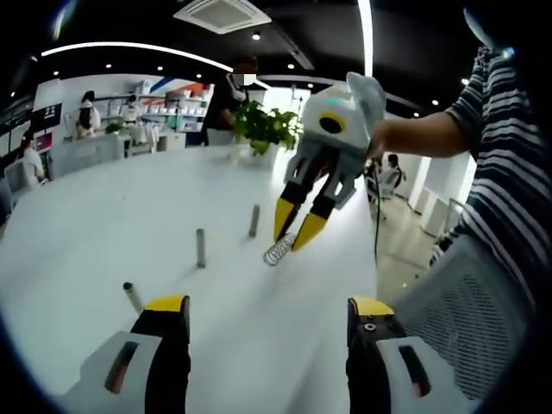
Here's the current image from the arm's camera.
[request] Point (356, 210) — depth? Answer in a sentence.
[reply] Looking through the camera, point (356, 210) is about 0.564 meters away.
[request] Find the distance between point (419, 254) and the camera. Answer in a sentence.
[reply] Seen from the camera, point (419, 254) lies at a depth of 2.029 meters.
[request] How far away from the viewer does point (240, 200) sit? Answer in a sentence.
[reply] The z-distance from the camera to point (240, 200) is 0.469 meters.
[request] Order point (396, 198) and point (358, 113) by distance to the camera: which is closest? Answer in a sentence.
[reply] Point (396, 198) and point (358, 113) differ in depth, and the closer of them is point (358, 113).
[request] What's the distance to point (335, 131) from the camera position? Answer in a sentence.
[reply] Looking through the camera, point (335, 131) is about 0.158 meters away.
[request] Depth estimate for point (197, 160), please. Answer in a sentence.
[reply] Seen from the camera, point (197, 160) lies at a depth of 0.836 meters.
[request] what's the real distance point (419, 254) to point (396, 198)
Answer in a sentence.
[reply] The direct distance between point (419, 254) and point (396, 198) works out to 3.389 meters.
